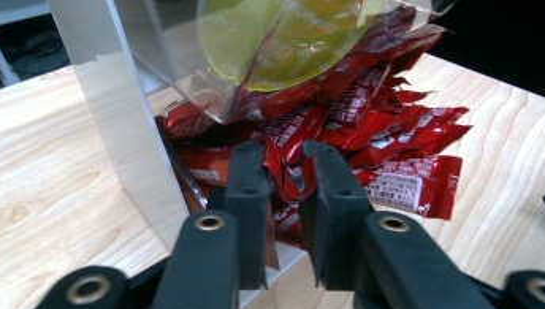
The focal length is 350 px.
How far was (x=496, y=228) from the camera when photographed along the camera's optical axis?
235 mm

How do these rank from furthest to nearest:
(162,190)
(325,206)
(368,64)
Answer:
(162,190)
(368,64)
(325,206)

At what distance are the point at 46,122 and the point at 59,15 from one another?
7.24 inches

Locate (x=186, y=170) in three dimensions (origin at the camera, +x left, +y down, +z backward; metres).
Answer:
(0.033, 0.006, -0.129)

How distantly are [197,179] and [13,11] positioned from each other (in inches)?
65.87

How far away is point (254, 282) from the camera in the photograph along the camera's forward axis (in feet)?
0.259

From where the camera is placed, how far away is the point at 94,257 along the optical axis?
204mm

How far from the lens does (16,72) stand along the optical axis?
4.911 ft

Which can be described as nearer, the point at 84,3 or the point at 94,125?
the point at 84,3

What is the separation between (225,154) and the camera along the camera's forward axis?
3.92 inches

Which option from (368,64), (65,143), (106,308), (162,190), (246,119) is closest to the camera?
(106,308)

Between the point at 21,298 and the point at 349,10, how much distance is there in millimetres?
221

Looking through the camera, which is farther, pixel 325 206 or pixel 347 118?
pixel 347 118

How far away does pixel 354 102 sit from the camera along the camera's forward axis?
124mm

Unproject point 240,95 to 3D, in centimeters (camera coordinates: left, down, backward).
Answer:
(0.9, -1.6, -9.4)

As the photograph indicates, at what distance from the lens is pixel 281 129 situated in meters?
0.103

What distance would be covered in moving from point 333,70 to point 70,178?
0.223 metres

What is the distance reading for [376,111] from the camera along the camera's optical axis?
140 mm

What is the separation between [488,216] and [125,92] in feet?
0.794

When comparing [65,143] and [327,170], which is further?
[65,143]

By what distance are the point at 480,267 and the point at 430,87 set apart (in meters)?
0.196

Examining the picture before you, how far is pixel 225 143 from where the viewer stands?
125mm

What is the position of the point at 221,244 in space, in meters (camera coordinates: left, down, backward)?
(0.010, 0.017, -0.064)
